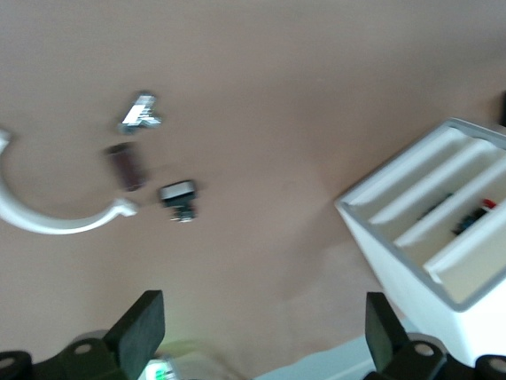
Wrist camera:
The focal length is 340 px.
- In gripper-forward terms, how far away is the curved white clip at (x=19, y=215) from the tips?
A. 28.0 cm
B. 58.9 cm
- A
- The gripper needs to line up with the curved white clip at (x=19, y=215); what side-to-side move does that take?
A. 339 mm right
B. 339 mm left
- B
